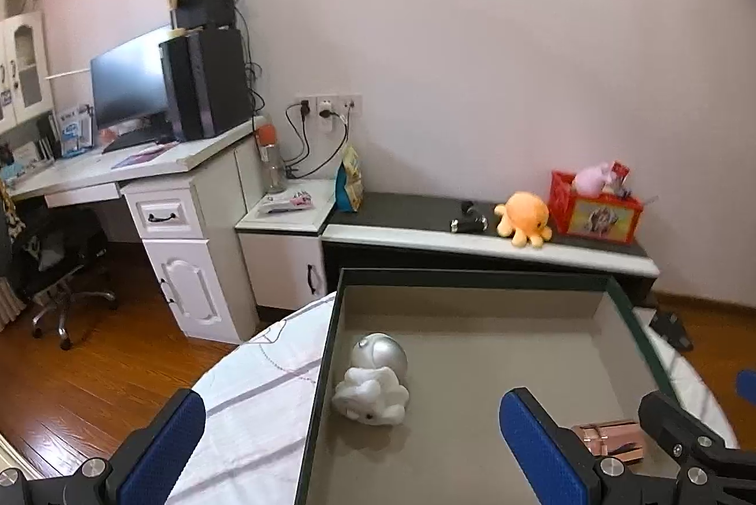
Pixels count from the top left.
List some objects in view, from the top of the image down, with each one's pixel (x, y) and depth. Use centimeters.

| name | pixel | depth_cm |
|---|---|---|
| black computer tower | [217, 59] | 91.7 |
| computer monitor | [128, 82] | 107.5 |
| black computer tower | [183, 111] | 95.4 |
| white desk | [95, 168] | 102.4 |
| orange octopus plush | [525, 216] | 98.7 |
| red toy box | [606, 217] | 97.7 |
| black office chair | [85, 242] | 130.4 |
| silver round object | [373, 350] | 25.4 |
| white plush toy | [371, 391] | 23.0 |
| rose gold case | [624, 440] | 17.6 |
| silver round object | [611, 466] | 6.0 |
| silver round object | [93, 467] | 6.0 |

